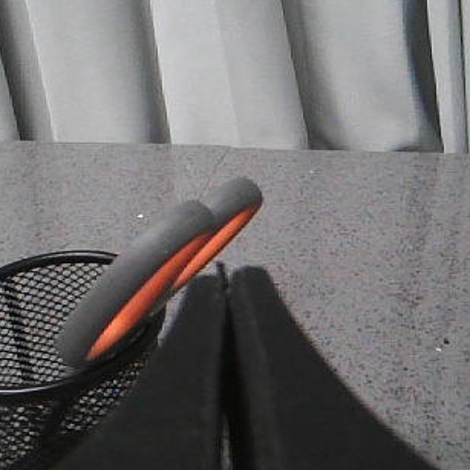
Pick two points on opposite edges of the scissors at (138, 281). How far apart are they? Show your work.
Physical size ~ 7.8 cm
Edge pixels: (61, 354), (248, 179)
Size in pixels = sqrt((248 - 61)**2 + (354 - 179)**2) = 256 px
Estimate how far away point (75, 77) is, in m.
0.683
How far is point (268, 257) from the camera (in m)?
0.491
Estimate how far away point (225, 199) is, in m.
0.232
